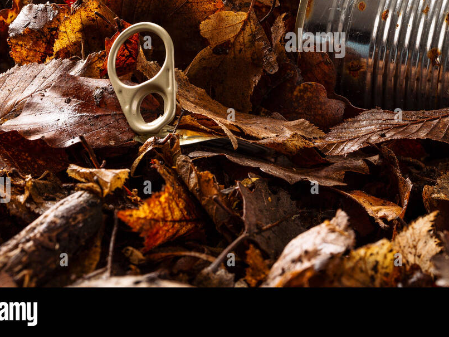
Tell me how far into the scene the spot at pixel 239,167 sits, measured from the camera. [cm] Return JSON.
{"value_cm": 31.8}
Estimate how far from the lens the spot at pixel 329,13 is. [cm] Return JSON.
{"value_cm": 35.6}
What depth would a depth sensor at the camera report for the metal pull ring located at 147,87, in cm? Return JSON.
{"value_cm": 31.6}
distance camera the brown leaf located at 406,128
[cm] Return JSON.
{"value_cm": 33.9}
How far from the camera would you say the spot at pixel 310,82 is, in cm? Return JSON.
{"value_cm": 35.0}
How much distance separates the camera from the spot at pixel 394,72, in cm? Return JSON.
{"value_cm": 35.4}
